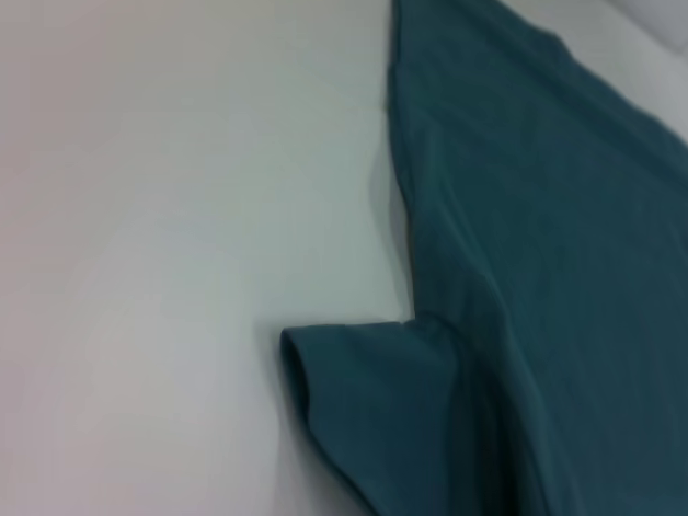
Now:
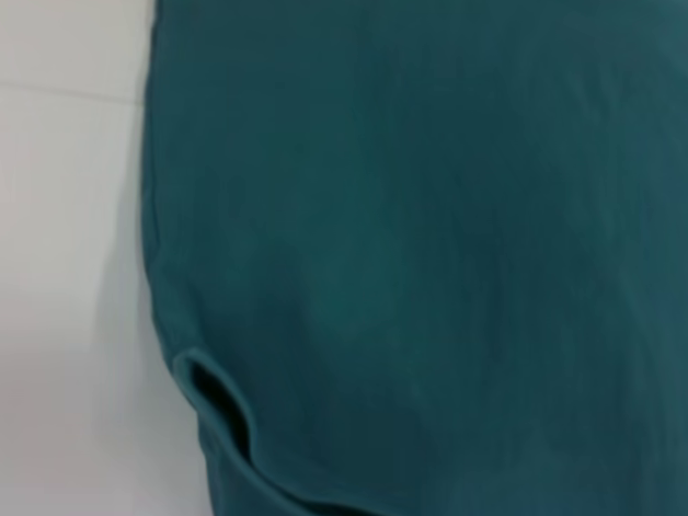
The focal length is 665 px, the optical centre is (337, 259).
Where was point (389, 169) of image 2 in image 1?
[561, 236]
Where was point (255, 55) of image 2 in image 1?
[463, 117]
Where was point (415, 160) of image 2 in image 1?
[579, 238]
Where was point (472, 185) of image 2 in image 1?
[621, 275]
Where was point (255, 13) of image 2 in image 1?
[462, 91]
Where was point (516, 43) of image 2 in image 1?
[636, 191]
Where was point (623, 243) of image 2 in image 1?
out of view
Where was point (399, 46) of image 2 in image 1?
[558, 156]
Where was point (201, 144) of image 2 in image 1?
[429, 157]
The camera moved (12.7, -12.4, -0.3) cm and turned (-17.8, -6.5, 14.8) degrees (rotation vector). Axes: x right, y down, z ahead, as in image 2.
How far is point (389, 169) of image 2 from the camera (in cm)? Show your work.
Match in image 1: (561, 236)
Lens distortion: small
With the camera's turn undone = (561, 236) rotated by (17.8, 6.5, -14.8) degrees = (626, -61)
Shift in x = 626 - 389 = 237 px
Pixels from centre = 626 - 337 = 289 px
Depth = (focal length * move right - pixels from centre * move ahead) / shift = (665 * 12.7 - 289 * (-0.3)) / 237 = (8445.5 - (-86.7)) / 237 = 8532.2 / 237 = 36.0 cm
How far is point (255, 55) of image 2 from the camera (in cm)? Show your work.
Match in image 1: (463, 117)
Lens distortion: small
With the camera's turn undone = (463, 117) rotated by (17.8, 6.5, -14.8) degrees = (489, -173)
Shift in x = 489 - 255 = 234 px
Pixels from centre = 489 - 337 = 152 px
Depth = (focal length * move right - pixels from centre * move ahead) / shift = (665 * 12.7 - 152 * (-0.3)) / 234 = (8445.5 - (-45.6)) / 234 = 8491.1 / 234 = 36.3 cm
